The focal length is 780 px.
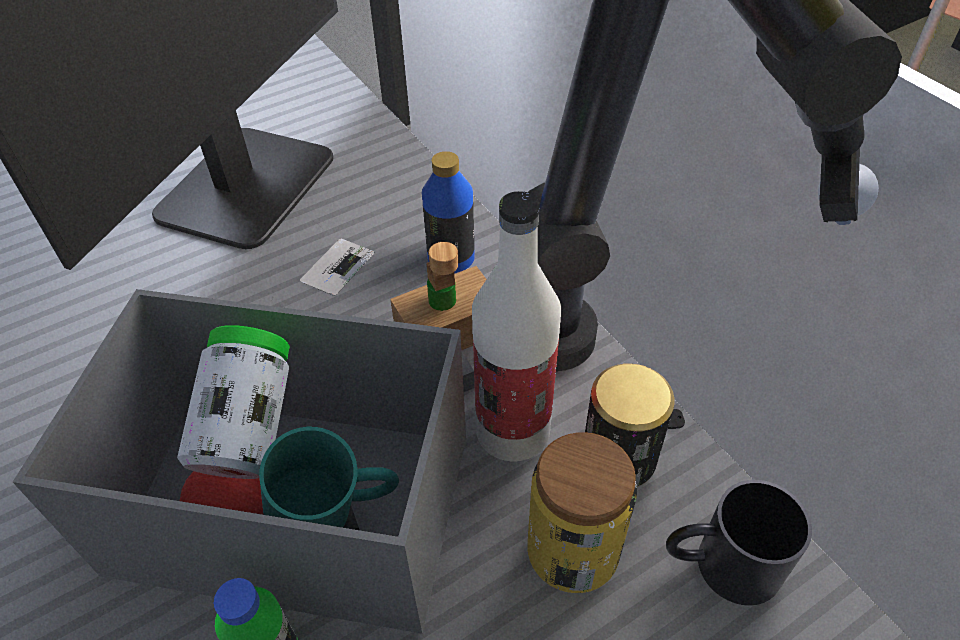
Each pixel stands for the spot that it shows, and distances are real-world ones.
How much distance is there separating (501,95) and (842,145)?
0.856m

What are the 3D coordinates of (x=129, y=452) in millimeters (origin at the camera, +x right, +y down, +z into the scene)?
(-323, 122, 720)

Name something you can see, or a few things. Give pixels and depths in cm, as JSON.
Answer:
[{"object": "monitor", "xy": [147, 110], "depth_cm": 85.0}]

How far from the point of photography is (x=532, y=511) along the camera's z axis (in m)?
0.639

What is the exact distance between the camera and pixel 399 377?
0.729m

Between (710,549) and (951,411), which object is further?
(951,411)

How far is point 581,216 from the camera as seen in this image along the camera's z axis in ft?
2.334

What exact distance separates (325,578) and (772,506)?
38.4 cm

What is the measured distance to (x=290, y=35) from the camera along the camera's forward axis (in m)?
1.063

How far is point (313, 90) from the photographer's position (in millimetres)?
1226

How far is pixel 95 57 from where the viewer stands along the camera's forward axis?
765 millimetres

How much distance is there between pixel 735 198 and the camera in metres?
1.026

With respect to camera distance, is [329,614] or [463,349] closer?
[329,614]

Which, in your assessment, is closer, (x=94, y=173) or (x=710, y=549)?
(x=710, y=549)

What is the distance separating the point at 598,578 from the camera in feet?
2.196

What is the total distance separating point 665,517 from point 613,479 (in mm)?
161

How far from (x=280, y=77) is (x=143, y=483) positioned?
741mm

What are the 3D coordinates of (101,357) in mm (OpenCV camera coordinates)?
(-320, 32, 660)
